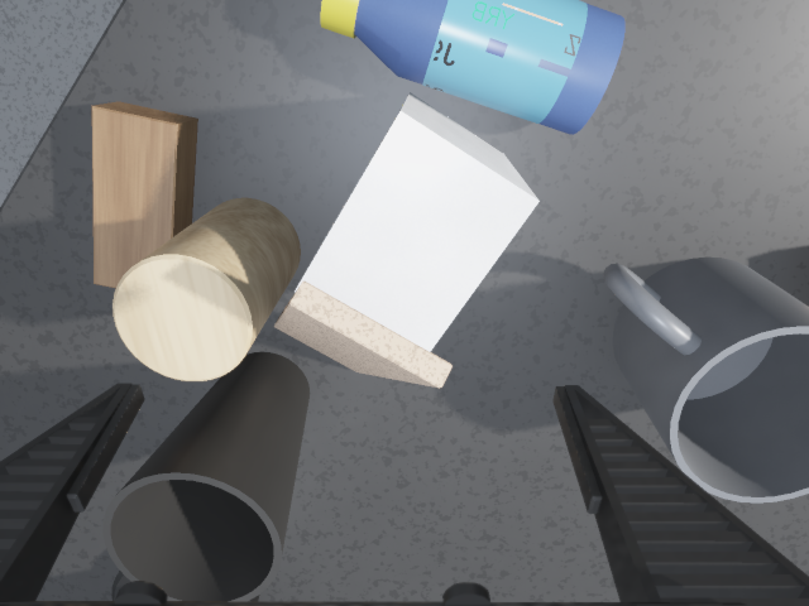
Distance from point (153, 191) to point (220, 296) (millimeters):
83 mm
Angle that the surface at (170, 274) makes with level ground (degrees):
0°
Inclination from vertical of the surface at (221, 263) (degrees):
1°
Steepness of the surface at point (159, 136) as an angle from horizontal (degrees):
0°
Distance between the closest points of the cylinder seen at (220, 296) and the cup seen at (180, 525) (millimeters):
25 mm
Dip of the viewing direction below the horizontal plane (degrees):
67°
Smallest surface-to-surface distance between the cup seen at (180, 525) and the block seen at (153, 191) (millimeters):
47 mm
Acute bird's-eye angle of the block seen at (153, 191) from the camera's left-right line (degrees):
78°
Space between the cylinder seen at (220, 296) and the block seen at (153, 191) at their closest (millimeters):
4 mm
